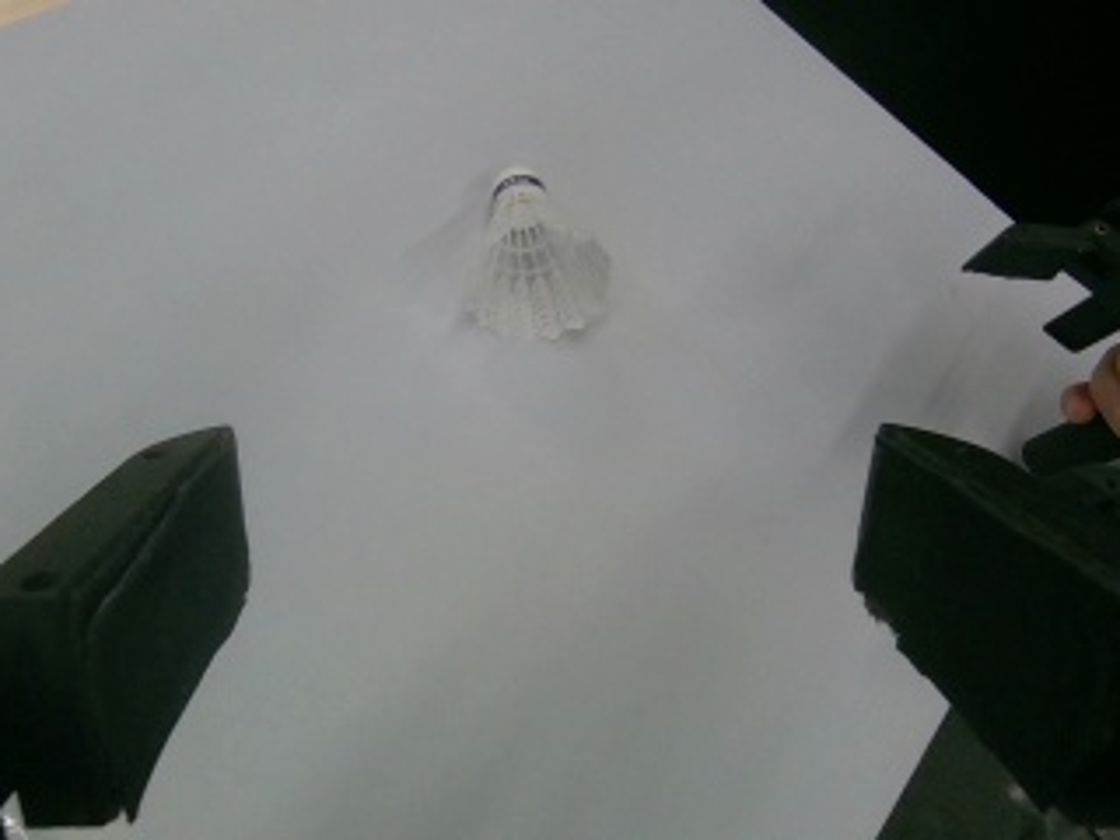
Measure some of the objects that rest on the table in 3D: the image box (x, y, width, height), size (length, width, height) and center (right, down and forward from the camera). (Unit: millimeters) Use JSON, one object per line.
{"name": "white shuttlecock", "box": [466, 168, 143, 172], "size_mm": [65, 56, 30], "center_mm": [-8, -73, 341]}

